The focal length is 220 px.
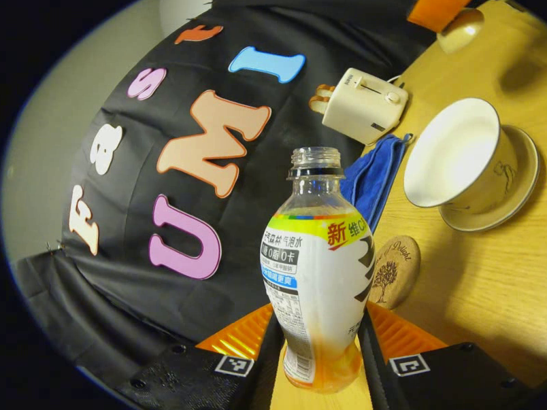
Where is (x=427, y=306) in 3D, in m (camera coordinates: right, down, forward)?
(0.102, 0.081, 0.106)

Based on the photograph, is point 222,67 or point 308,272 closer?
point 308,272

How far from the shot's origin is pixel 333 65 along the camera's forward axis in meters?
0.58

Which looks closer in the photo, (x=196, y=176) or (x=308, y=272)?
(x=308, y=272)

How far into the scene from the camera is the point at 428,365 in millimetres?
41

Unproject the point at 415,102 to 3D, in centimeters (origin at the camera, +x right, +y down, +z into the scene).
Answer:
(27.4, -24.9, 33.0)

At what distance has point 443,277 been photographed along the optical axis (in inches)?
4.17

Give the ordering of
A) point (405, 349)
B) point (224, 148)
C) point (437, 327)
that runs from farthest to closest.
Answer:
point (224, 148) → point (437, 327) → point (405, 349)

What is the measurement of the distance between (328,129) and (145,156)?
2.190 feet

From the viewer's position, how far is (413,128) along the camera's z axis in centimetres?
29.0

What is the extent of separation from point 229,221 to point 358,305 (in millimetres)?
622

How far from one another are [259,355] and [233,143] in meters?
0.69

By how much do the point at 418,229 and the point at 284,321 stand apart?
0.16 m

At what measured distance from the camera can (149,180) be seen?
0.70 metres

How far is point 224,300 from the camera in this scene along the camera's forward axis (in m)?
0.67

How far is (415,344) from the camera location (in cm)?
6.1

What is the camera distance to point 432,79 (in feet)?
0.93

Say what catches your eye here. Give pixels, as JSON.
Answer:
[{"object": "open white porcelain teacup", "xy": [465, 160]}, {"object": "uncapped clear plastic water bottle", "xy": [318, 270]}]
